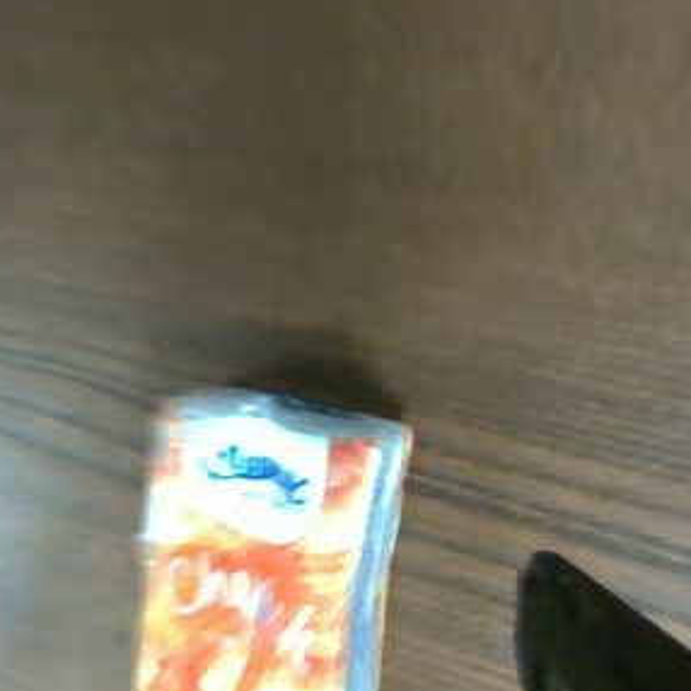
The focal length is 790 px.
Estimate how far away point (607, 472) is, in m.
0.164
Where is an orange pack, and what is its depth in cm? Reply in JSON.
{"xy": [276, 469], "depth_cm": 16.3}
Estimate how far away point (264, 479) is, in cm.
16.5
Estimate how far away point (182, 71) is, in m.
0.201
